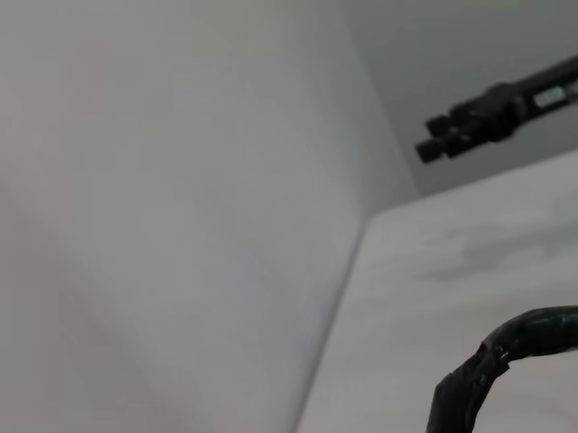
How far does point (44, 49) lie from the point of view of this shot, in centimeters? 35.6 centimeters
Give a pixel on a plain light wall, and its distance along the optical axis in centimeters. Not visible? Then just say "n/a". (163, 199), 43.3 centimeters
